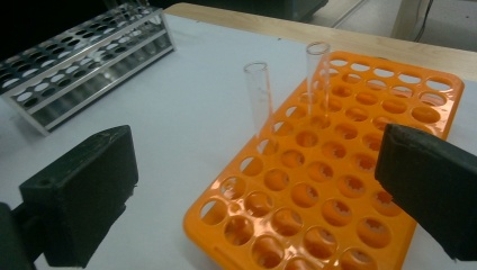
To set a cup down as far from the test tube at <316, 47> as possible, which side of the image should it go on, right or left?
left
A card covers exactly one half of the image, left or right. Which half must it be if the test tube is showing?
left
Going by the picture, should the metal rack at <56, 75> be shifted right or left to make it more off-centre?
left
